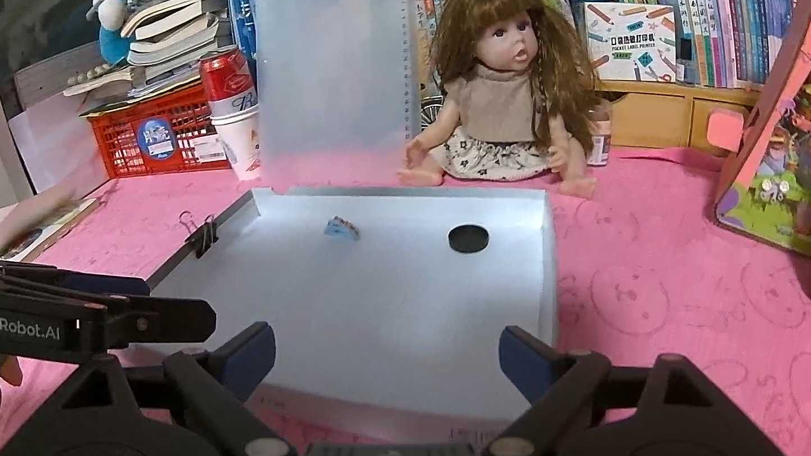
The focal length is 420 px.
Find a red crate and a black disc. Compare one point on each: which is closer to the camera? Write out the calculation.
Red crate: at (147, 137), depth ≈ 64.9 cm
Black disc: at (466, 238), depth ≈ 34.0 cm
Compare the depths: 34.0 < 64.9
Closer: black disc
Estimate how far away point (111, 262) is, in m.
0.41
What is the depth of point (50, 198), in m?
0.52
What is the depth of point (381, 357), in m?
0.25
